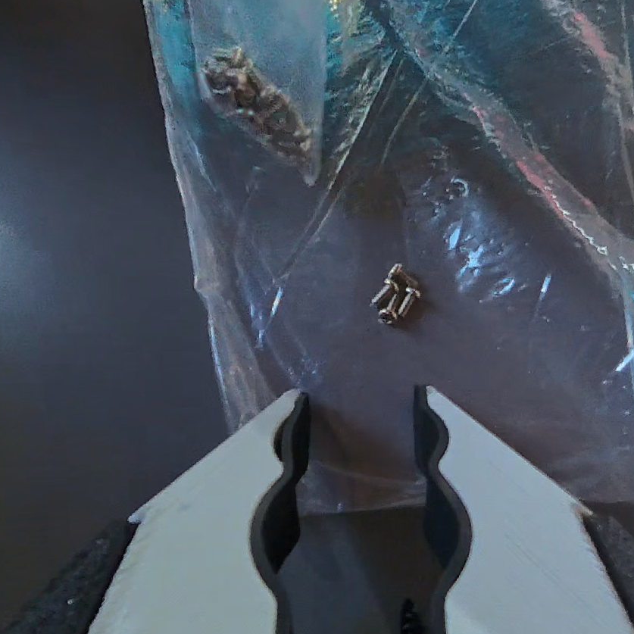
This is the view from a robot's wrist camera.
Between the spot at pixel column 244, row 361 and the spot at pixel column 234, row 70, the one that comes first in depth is the spot at pixel column 244, row 361.
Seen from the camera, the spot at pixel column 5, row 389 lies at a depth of 167 mm.
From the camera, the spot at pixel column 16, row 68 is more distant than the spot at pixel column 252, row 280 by 37 mm.
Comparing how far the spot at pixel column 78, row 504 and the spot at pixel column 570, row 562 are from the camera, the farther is the spot at pixel column 78, row 504.
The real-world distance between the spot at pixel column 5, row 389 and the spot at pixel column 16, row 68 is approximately 98 mm.
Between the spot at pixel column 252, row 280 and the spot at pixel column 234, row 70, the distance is 65 mm.
